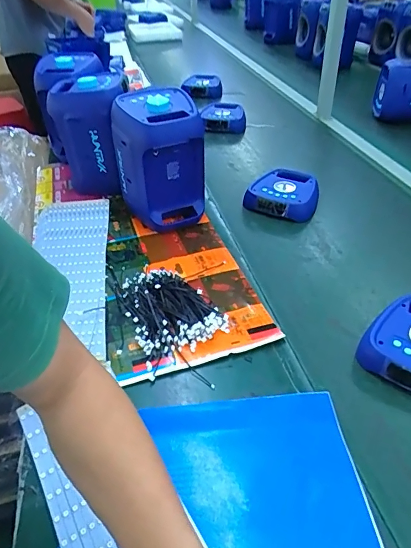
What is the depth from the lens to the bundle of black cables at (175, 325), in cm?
70.1
